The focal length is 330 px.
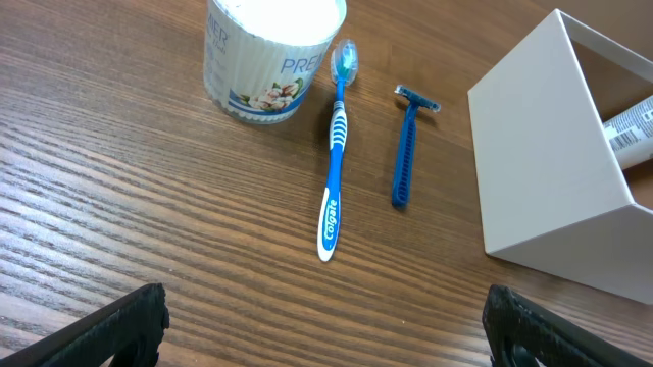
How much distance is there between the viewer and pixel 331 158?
0.768 ft

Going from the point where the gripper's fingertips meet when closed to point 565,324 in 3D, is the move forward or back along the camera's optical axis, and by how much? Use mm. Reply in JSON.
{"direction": "back", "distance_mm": 27}

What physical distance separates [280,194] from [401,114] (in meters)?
0.143

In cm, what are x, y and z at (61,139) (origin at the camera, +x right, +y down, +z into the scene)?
(-14.9, -2.5, 18.3)

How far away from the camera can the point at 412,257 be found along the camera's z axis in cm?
23.4

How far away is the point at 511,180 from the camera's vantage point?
0.257 m

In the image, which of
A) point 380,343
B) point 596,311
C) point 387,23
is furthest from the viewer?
point 387,23

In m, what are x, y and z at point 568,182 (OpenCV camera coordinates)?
(0.154, -0.001, 0.210)

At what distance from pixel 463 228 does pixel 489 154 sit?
7.6 cm

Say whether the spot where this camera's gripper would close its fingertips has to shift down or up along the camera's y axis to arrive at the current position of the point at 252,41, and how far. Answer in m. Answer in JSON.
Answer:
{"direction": "up", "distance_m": 0.109}

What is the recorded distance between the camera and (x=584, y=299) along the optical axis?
10.93 inches

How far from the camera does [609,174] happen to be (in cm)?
18.7

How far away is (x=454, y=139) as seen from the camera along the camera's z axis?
309 mm

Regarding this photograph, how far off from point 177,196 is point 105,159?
0.145ft

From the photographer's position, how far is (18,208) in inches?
6.39

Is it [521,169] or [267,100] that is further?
[521,169]

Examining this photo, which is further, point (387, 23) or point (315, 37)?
point (387, 23)

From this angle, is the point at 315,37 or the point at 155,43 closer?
the point at 315,37

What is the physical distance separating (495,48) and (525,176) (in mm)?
254

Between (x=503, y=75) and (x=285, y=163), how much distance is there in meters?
0.221

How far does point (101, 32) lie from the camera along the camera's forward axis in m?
0.223

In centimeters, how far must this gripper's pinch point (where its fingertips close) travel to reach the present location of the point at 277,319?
10.1

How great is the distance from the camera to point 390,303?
21.2 cm

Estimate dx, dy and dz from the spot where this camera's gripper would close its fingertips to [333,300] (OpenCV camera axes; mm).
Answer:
(4, 36, 104)

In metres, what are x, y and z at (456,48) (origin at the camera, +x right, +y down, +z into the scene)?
(0.151, -0.159, 0.385)

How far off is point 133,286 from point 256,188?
87 mm

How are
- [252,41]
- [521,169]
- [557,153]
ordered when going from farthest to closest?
[521,169] → [557,153] → [252,41]
